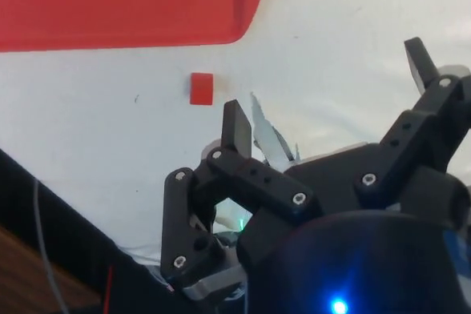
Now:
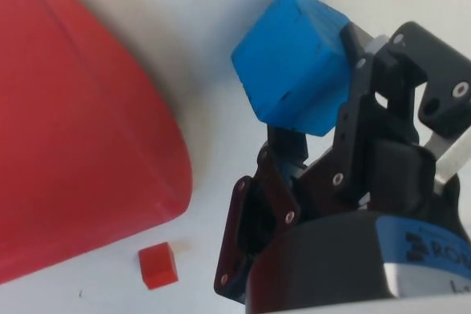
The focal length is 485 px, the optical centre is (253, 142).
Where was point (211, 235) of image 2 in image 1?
[244, 83]
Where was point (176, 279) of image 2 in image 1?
[212, 102]
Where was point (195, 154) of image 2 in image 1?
out of view
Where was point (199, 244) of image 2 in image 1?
[233, 89]
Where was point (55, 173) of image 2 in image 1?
out of view
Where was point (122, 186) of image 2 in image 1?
out of view
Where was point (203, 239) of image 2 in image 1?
[238, 84]
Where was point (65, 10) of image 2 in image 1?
out of view
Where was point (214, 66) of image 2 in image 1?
out of view
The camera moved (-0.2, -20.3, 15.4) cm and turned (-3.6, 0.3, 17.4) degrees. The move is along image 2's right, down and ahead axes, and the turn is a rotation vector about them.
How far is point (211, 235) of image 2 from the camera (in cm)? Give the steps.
In image 1: (244, 83)
Lens distortion: small
Without the rotation = (244, 83) rotated by (3.6, -0.3, -17.4) degrees = (219, 58)
Disparity in y = 58 - 235 = -177 px
Pixels from centre = 58 - 142 = -84 px
Depth = (focal length * move down - pixels from centre * move ahead) / disparity = (485 * (-20.3) - (-84) * 15.4) / (-177) = (-9845.5 - (-1293.6)) / (-177) = -8551.9 / (-177) = 48.3 cm
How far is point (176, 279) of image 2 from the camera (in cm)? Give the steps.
In image 1: (212, 102)
Lens distortion: small
Without the rotation = (212, 102) rotated by (3.6, -0.3, -17.4) degrees = (194, 86)
Disparity in y = 86 - 279 = -193 px
Pixels from centre = 86 - 142 = -56 px
Depth = (focal length * move down - pixels from centre * move ahead) / disparity = (485 * (-20.3) - (-56) * 15.4) / (-193) = (-9845.5 - (-862.4)) / (-193) = -8983.1 / (-193) = 46.5 cm
